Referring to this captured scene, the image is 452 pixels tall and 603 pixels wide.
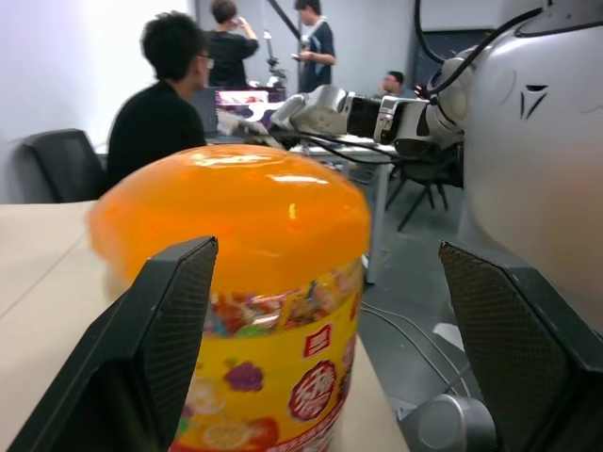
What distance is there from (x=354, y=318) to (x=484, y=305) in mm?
111

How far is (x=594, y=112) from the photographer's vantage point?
18.9 cm

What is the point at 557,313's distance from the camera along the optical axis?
0.064m

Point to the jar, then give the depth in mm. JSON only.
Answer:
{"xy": [254, 235], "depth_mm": 138}

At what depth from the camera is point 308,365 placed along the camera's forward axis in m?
0.164

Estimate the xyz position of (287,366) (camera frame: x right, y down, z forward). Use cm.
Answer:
(-0.5, 6.0, 15.9)

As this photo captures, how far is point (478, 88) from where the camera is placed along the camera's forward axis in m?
0.286

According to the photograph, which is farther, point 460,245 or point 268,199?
point 268,199

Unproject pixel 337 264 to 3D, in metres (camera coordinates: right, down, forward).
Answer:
(0.016, 0.015, 0.156)

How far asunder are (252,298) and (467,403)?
361 mm

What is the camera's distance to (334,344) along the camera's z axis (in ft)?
0.563

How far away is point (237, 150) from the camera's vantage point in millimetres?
190

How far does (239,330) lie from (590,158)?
0.652ft

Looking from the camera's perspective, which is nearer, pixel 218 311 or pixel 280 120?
pixel 218 311

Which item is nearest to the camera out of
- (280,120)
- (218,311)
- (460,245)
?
(460,245)

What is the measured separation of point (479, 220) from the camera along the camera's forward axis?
291 millimetres

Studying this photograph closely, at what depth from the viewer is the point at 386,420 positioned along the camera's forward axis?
31.2cm

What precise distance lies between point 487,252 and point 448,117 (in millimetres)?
348
